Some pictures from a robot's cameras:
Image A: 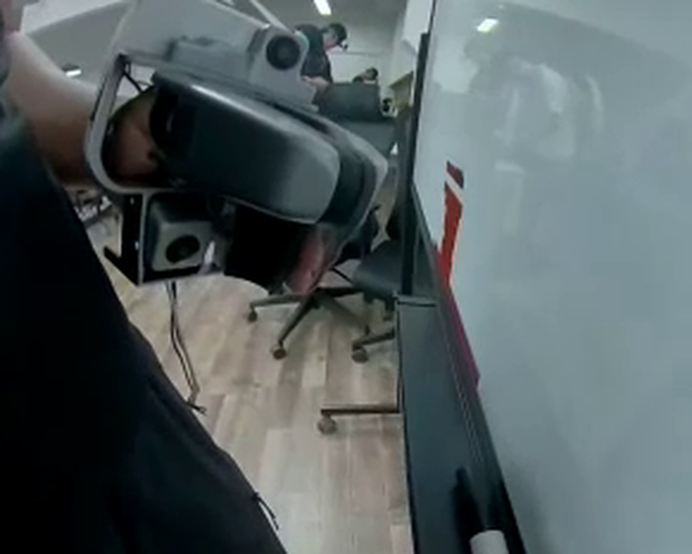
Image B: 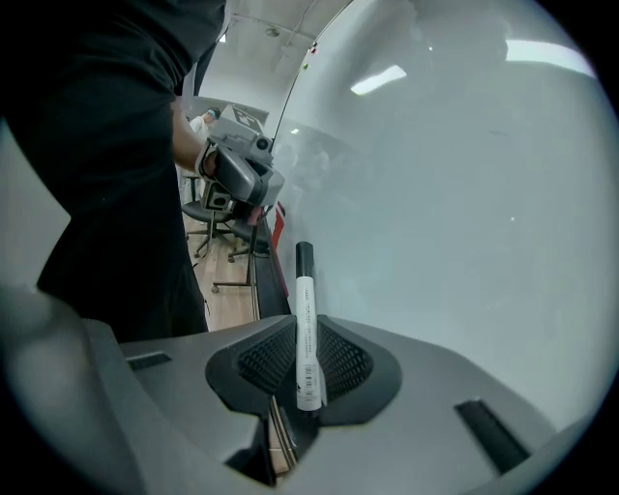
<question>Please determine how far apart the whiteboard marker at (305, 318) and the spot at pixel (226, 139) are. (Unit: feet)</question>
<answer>0.8 feet</answer>
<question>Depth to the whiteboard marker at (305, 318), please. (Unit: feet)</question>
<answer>0.4 feet</answer>
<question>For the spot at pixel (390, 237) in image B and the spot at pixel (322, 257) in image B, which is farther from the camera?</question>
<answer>The spot at pixel (322, 257) in image B</answer>
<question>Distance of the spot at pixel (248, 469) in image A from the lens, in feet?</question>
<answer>5.5 feet</answer>
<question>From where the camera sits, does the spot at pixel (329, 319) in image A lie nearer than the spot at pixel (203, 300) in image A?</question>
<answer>Yep</answer>
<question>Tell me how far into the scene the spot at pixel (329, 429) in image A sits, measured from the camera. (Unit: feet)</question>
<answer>5.6 feet</answer>
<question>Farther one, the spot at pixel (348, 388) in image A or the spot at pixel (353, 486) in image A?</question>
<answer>The spot at pixel (348, 388) in image A</answer>
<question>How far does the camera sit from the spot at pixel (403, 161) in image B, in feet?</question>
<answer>0.3 feet</answer>
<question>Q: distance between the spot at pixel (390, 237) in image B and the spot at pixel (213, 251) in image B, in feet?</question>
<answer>7.5 feet</answer>
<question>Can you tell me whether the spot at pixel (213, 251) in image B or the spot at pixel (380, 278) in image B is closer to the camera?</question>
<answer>The spot at pixel (380, 278) in image B</answer>
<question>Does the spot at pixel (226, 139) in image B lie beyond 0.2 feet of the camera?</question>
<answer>Yep</answer>
